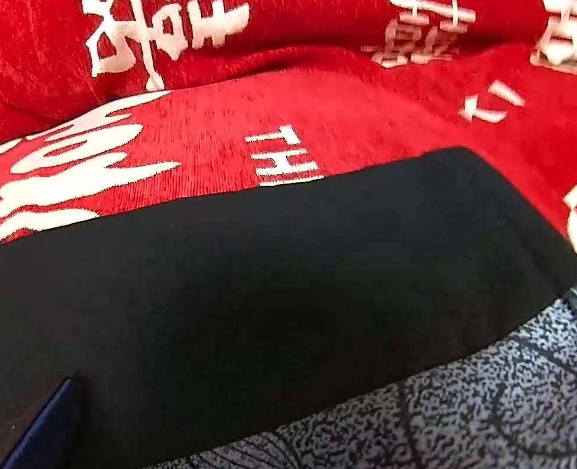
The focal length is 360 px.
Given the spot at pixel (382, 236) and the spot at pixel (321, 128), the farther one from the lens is the spot at pixel (321, 128).
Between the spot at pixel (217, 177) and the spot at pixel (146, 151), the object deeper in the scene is the spot at pixel (146, 151).
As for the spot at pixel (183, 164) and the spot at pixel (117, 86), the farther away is the spot at pixel (117, 86).
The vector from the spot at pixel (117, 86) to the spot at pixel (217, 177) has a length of 25 cm.
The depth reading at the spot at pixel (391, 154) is 22 cm.
